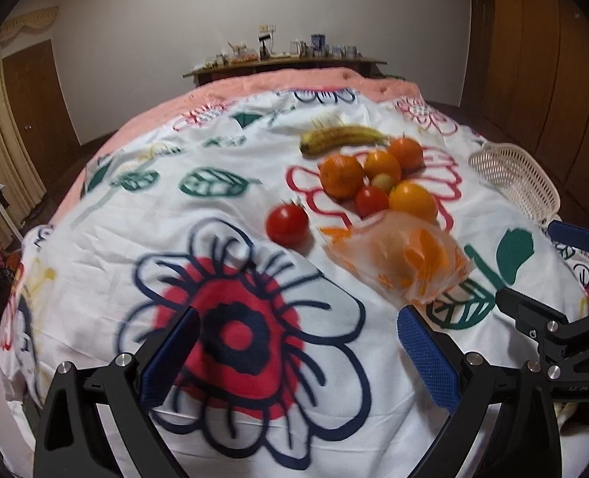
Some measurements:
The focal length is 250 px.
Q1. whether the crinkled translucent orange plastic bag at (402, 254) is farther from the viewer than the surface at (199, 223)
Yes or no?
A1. No.

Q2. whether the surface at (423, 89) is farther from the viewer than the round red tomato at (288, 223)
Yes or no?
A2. Yes.

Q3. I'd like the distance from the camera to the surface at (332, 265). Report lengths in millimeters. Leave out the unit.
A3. 151

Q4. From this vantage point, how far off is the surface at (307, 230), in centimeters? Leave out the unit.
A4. 16.5

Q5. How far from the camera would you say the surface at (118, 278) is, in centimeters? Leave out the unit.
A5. 12.0

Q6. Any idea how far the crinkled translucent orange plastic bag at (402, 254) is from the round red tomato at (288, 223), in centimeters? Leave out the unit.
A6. 7.4

